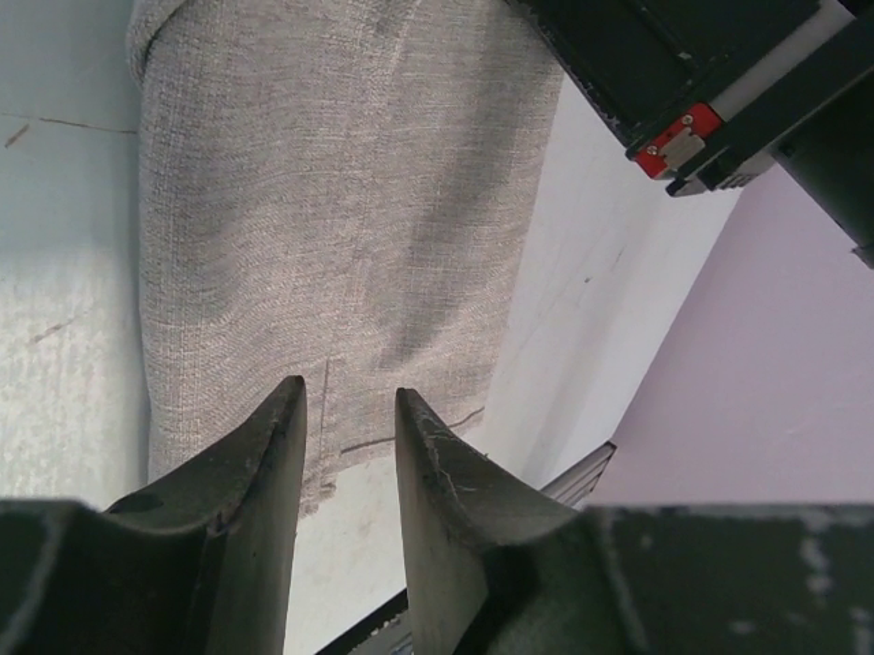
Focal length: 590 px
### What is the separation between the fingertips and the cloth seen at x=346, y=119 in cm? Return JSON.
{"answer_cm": 8.3}

